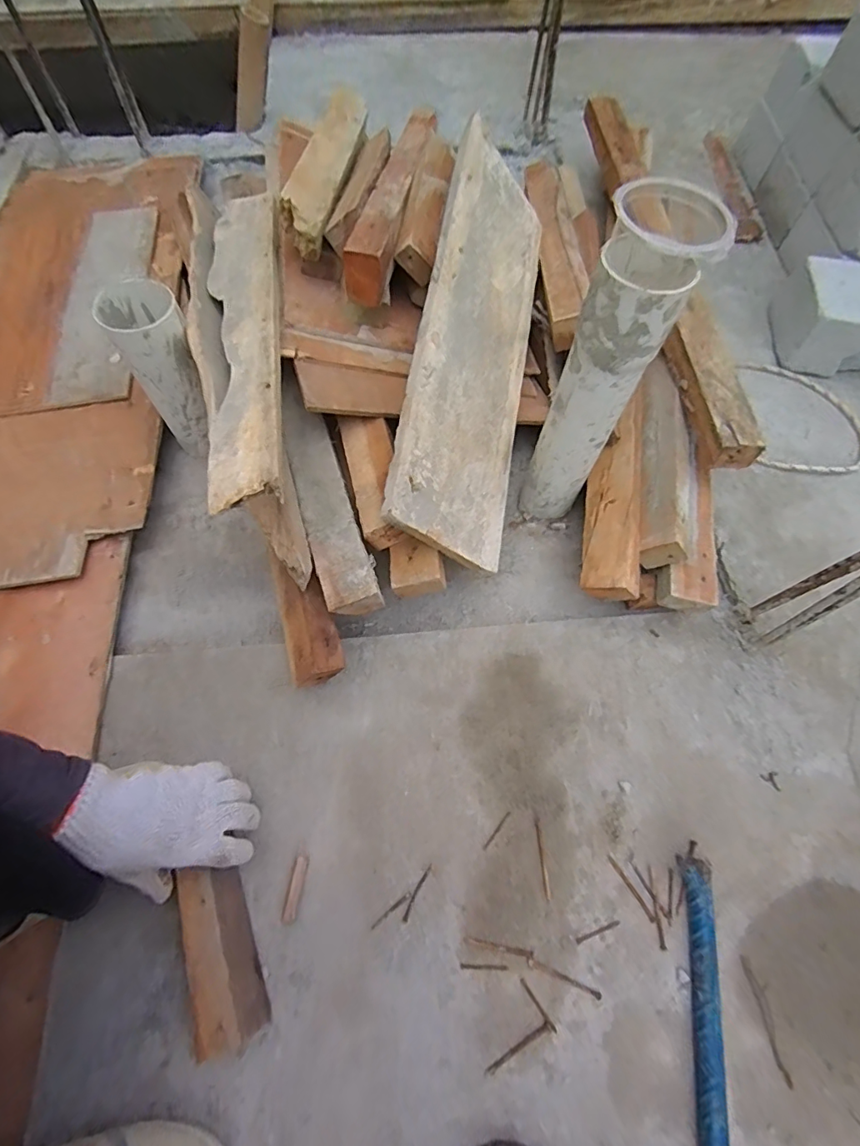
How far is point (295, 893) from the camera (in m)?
0.50
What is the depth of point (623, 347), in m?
0.50
